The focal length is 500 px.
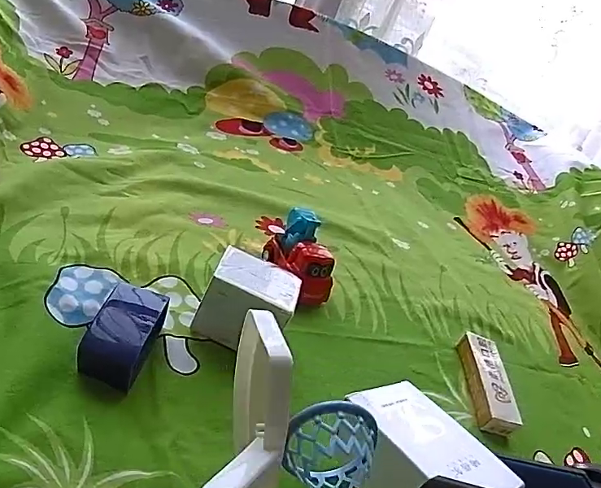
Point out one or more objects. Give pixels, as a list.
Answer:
- toy hoop (263, 398)

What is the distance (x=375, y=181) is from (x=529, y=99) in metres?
0.420

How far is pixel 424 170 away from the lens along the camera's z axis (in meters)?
0.601

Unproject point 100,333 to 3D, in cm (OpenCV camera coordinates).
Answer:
(-9.0, 3.8, 21.2)

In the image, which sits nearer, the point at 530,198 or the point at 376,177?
the point at 376,177

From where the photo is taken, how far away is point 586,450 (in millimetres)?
345

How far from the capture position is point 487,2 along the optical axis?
66.3 centimetres

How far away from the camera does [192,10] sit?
540 millimetres

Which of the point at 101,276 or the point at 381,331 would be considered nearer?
the point at 101,276

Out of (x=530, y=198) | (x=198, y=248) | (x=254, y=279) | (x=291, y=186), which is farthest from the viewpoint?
(x=530, y=198)

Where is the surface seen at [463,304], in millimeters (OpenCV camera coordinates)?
(139, 45, 413)

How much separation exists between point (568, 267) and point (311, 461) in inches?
21.38

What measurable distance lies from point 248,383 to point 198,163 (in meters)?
0.303

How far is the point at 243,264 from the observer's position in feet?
0.859

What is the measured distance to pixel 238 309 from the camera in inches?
9.89

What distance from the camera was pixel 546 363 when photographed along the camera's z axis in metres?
0.414

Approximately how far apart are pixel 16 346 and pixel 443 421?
19.9 cm

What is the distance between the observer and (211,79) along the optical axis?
518mm
